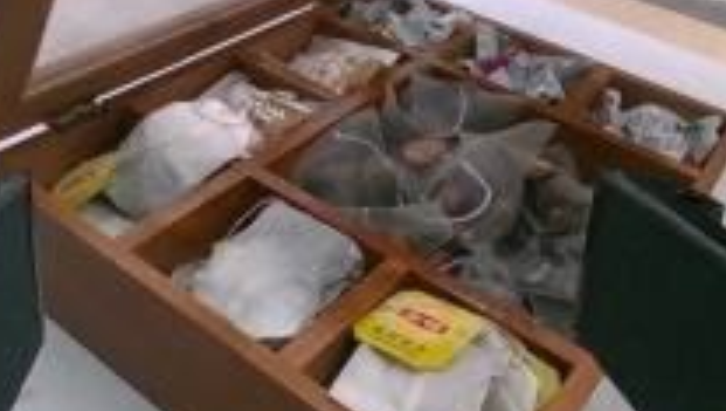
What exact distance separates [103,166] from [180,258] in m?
0.047

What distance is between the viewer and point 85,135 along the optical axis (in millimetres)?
274

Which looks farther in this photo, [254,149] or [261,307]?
[254,149]

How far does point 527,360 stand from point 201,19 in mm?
183

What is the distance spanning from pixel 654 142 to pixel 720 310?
270mm

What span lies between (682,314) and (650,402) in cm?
1.2

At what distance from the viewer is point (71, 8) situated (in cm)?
22.2

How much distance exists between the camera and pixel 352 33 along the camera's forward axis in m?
0.368

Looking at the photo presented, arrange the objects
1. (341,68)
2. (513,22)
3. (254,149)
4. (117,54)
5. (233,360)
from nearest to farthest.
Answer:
(233,360)
(117,54)
(254,149)
(341,68)
(513,22)

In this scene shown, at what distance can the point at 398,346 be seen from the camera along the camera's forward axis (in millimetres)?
212

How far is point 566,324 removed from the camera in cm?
25.2

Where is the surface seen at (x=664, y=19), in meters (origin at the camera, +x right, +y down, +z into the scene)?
(0.229, -0.144, 0.633)

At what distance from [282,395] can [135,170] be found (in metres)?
0.104

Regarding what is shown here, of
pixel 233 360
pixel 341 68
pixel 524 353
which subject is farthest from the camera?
pixel 341 68

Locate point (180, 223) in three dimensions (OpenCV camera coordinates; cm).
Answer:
(-5.9, 0.6, 24.0)

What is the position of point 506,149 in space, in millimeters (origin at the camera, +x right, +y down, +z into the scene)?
(50, -20, 289)

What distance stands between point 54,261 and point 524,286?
157mm

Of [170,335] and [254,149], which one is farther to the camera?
[254,149]

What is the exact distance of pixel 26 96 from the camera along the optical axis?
0.240 metres

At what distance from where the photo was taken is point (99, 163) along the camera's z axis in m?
0.263

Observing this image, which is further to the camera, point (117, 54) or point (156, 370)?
point (117, 54)

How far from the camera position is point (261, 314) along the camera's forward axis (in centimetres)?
21.3

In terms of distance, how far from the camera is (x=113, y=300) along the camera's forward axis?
0.742 ft
